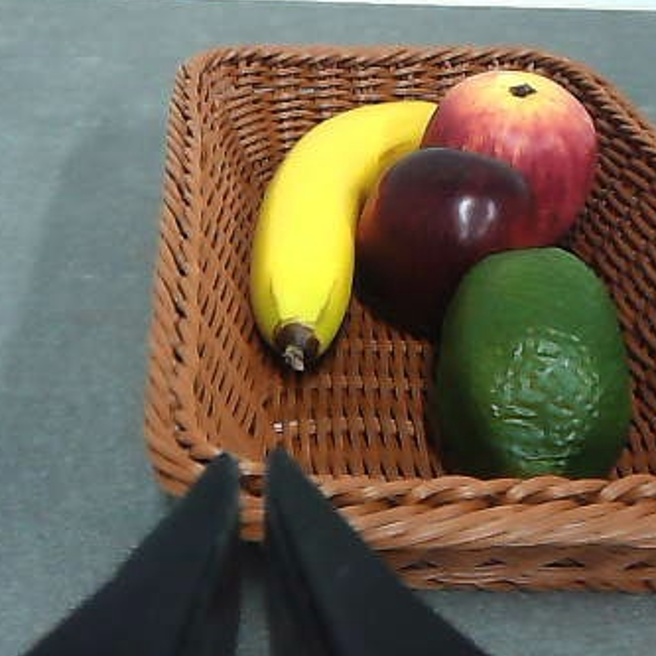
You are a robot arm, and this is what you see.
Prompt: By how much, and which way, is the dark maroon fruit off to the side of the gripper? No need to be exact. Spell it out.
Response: six centimetres to the right

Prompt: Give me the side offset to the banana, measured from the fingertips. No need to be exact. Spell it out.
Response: two centimetres to the right

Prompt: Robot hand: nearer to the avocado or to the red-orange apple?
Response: the avocado

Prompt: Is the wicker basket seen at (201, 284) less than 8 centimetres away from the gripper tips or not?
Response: no

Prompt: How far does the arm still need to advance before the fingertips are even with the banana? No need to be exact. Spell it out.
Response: twenty centimetres

